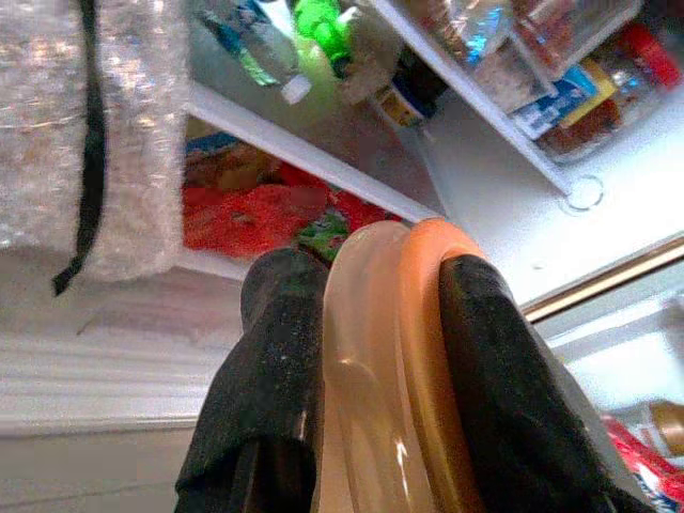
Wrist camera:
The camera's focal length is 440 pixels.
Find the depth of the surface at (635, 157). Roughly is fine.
About 52 cm from the camera.
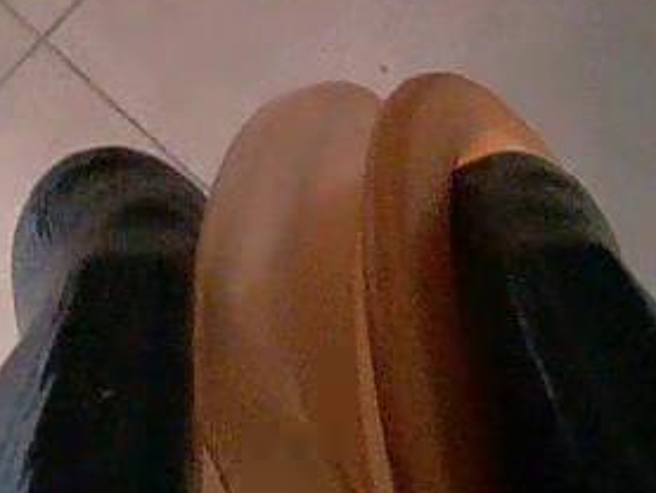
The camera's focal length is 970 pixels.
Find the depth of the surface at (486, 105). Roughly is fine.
About 10 cm from the camera.
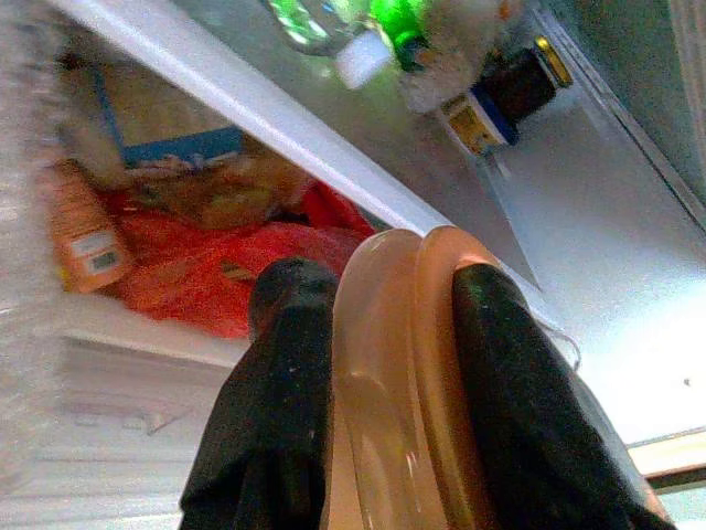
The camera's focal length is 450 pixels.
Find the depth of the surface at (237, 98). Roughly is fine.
About 17 cm from the camera.
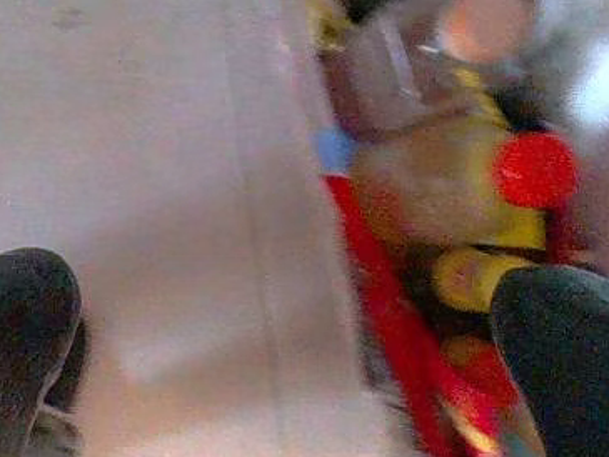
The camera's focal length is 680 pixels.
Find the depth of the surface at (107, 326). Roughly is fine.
About 62 cm from the camera.
